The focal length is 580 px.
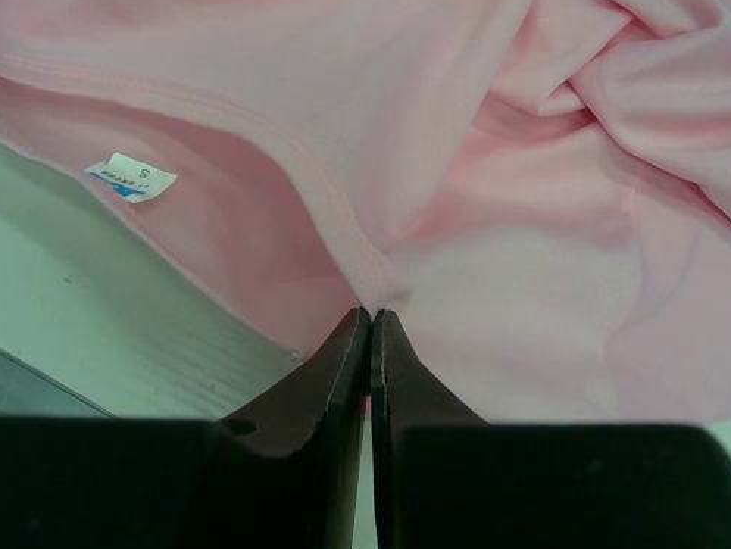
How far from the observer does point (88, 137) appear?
235mm

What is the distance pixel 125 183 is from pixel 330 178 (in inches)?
3.17

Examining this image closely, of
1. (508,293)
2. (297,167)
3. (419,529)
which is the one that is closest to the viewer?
(419,529)

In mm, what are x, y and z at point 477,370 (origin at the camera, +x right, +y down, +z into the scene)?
(48, 41, 244)

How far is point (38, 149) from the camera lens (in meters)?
0.231

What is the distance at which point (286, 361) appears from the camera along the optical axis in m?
0.242

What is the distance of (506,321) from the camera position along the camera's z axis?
24.2 cm

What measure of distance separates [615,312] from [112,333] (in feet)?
0.697

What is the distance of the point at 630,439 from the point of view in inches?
1.33

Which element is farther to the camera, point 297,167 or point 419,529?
point 297,167

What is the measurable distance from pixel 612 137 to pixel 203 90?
0.567 ft

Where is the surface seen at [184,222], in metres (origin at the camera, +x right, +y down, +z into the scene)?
(-0.073, -0.021, 0.236)

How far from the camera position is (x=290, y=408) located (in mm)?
86

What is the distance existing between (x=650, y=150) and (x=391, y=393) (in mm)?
202

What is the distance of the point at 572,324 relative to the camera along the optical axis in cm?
24.5

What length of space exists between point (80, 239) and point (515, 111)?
0.619ft

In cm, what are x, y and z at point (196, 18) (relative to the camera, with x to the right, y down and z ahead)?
(-6.9, -10.4, 23.5)

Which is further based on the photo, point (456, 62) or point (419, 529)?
point (456, 62)

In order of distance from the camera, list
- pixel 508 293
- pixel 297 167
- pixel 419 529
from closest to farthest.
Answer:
1. pixel 419 529
2. pixel 297 167
3. pixel 508 293

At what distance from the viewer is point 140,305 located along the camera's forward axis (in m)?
0.238

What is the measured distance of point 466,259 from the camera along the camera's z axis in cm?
24.3

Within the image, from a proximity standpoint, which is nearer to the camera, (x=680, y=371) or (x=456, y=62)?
(x=456, y=62)

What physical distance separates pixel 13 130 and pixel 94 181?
0.138 feet
